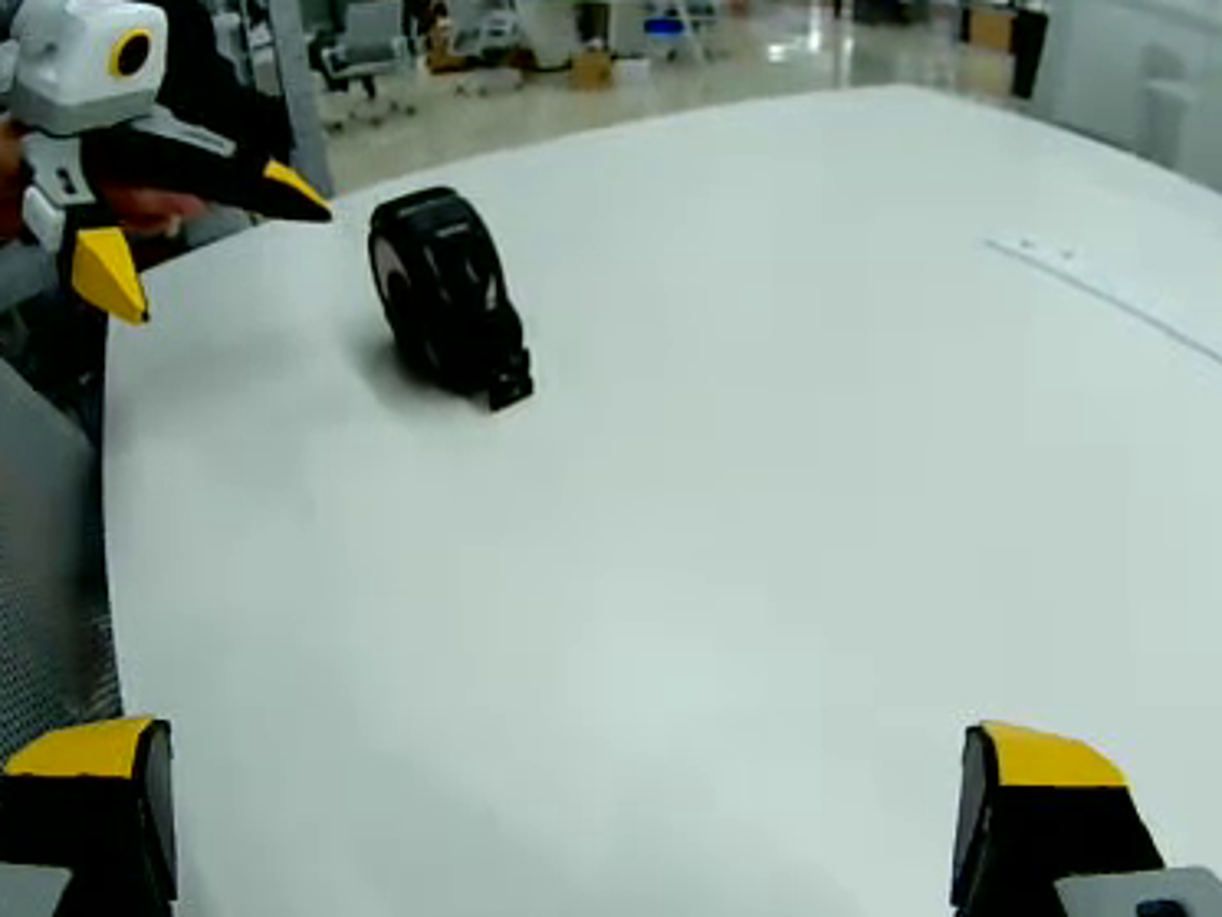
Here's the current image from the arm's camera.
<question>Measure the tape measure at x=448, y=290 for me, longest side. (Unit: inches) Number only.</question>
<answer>4.1</answer>
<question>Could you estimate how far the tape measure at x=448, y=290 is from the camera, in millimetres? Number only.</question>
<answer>310</answer>
